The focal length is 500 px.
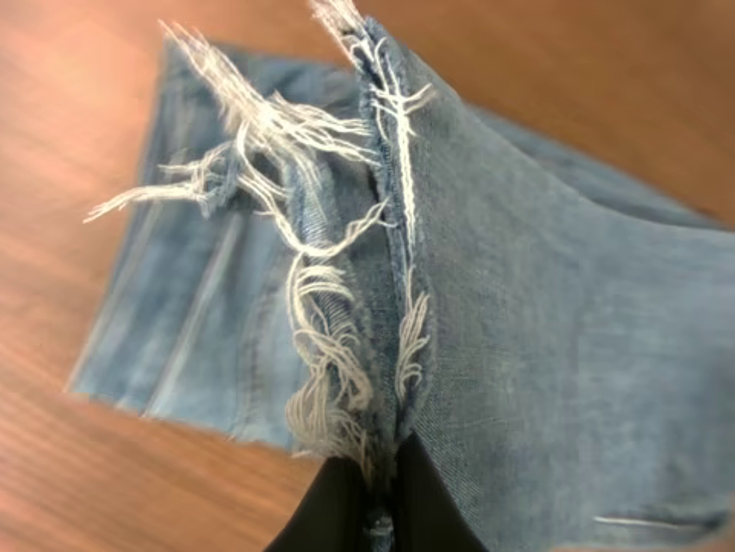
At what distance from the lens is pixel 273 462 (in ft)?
0.987

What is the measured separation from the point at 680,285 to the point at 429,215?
22.6 cm

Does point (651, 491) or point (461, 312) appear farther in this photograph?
point (651, 491)

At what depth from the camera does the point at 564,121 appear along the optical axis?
0.347 metres

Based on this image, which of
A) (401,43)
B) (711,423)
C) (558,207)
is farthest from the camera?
(711,423)

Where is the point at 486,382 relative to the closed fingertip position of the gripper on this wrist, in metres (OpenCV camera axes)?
(0.075, 0.036, 0.227)

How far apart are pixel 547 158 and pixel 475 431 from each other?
0.193 meters

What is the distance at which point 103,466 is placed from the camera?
27.5 cm

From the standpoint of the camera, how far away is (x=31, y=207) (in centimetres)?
25.9

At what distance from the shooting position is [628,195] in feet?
1.198

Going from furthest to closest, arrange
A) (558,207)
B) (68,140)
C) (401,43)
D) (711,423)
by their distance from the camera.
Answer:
(711,423) → (558,207) → (401,43) → (68,140)

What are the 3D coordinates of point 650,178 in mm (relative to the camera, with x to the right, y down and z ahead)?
(216, -74, 371)

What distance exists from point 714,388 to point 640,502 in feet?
0.381

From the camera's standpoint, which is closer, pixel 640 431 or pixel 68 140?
pixel 68 140

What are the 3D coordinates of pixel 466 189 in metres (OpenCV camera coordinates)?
(0.064, -0.056, 0.319)

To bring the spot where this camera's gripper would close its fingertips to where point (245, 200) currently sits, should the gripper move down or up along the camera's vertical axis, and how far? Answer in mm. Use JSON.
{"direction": "up", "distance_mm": 77}

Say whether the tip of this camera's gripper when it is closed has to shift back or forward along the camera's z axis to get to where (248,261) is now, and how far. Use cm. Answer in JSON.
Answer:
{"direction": "forward", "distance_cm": 18.9}

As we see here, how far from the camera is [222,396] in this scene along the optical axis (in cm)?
28.6

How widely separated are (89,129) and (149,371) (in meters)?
0.133

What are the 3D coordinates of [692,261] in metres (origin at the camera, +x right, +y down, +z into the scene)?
(0.259, -0.012, 0.384)

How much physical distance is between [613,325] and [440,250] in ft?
0.511

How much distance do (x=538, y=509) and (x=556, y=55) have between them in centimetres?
31.6

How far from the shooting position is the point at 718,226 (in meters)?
0.393

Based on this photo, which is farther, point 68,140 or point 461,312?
point 461,312

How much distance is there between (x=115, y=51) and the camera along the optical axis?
0.873 ft

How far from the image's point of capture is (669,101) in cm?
37.2

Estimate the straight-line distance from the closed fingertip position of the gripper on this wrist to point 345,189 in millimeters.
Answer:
219
